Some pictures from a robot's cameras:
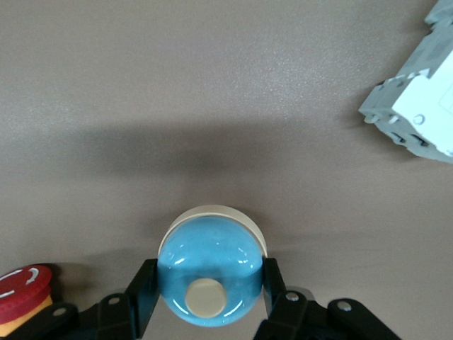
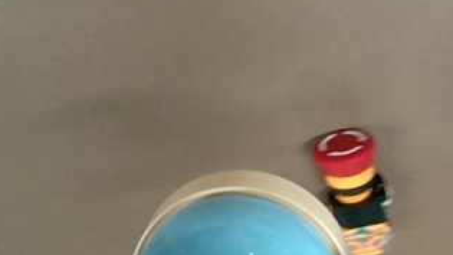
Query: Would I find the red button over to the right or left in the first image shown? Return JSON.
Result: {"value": "left"}
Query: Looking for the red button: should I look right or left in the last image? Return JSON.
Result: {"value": "right"}
